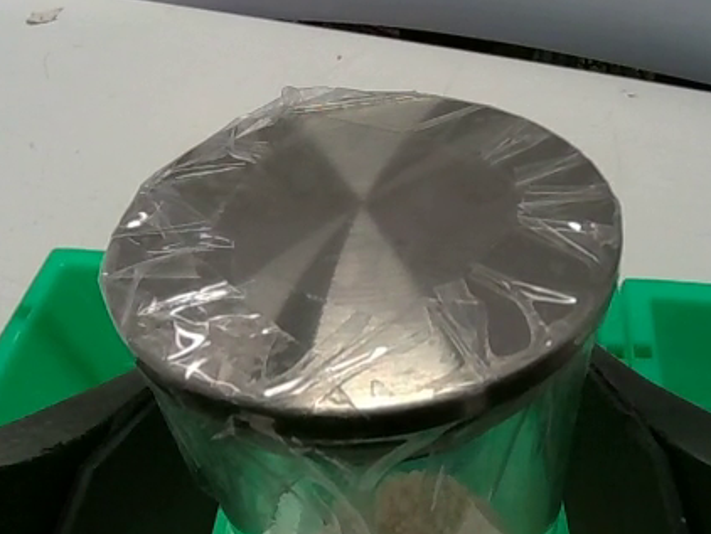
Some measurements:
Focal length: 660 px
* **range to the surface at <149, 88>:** 20.5 inches
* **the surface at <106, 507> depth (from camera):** 3.5 inches
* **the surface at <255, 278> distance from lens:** 3.2 inches
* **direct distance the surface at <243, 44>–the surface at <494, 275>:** 20.4 inches
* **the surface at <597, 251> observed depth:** 3.2 inches
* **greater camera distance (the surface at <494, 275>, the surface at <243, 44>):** the surface at <243, 44>
